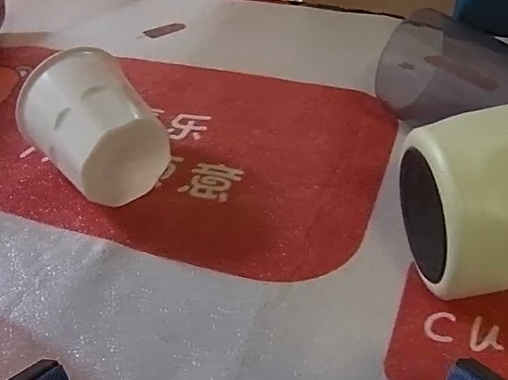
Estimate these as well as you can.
To centre the white paper cup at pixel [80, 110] in the frame, would a left or right pan of the camera help? Left.
To retreat from the white paper cup, should a gripper at the image's centre head right or left in the picture? Right.
